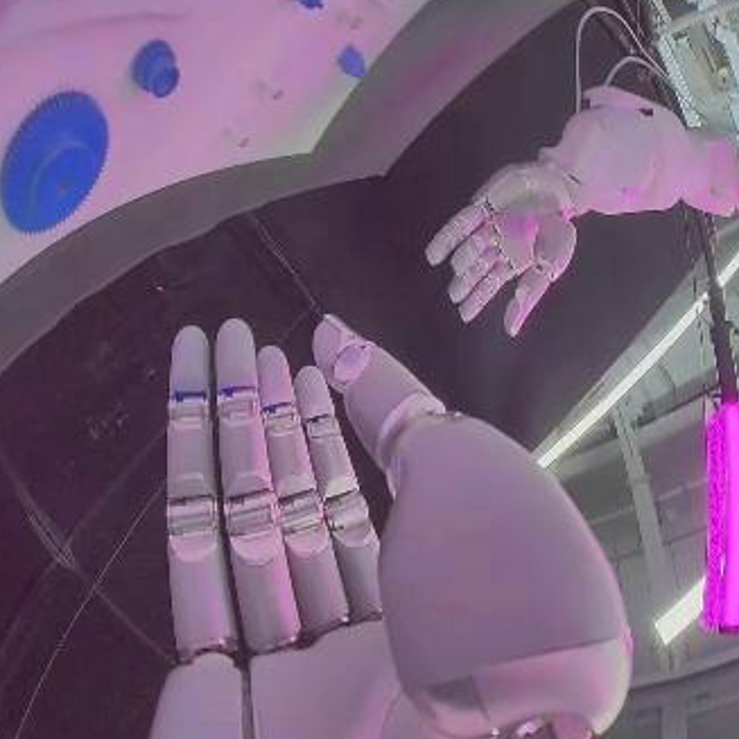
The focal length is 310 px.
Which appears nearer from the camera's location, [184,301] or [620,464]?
[184,301]

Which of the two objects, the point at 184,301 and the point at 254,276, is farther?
the point at 254,276

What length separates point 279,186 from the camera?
15.20 inches

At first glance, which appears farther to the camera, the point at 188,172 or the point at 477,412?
the point at 477,412

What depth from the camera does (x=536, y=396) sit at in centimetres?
110.5

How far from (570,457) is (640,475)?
0.628 metres

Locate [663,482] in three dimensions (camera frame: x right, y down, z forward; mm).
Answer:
(2528, 671, 1744)

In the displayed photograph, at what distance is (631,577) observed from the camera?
1.651 metres

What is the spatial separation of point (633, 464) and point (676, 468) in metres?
0.534

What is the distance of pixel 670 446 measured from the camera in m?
1.872

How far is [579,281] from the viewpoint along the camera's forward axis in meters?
0.994

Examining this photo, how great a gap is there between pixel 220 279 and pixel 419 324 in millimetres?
656

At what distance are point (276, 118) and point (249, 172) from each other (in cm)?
6.2

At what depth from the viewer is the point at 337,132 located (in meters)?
0.383

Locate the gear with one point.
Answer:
(55, 159)

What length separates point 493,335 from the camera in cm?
106.1

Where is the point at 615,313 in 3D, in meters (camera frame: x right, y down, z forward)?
(1.020, -0.238, 1.018)

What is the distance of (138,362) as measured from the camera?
61.0 cm
